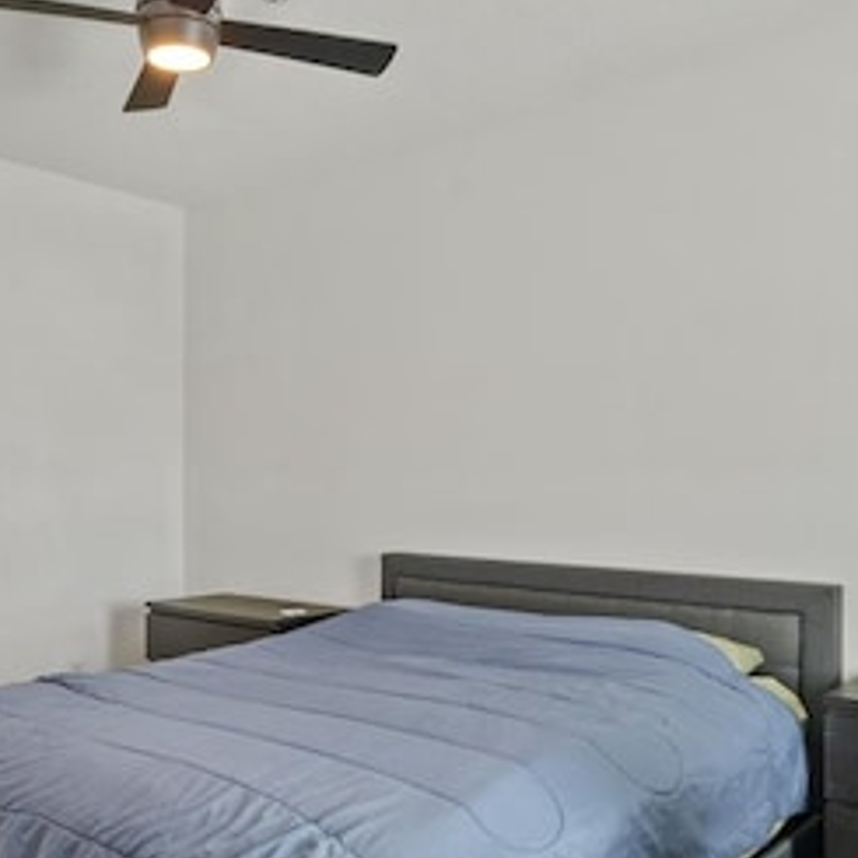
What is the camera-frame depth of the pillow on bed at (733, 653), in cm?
303.7
